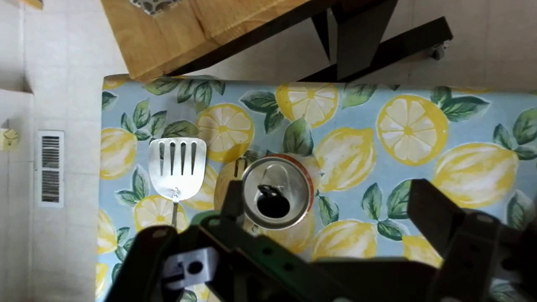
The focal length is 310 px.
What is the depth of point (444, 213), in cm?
12.8
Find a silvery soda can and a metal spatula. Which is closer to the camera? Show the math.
Silvery soda can: at (277, 180), depth ≈ 22.7 cm
Metal spatula: at (178, 153), depth ≈ 38.1 cm
Comparison: 22.7 < 38.1
Closer to the camera: silvery soda can
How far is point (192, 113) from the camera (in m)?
0.402
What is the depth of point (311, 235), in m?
0.377
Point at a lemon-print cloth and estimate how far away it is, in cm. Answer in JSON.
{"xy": [374, 136], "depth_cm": 35.7}
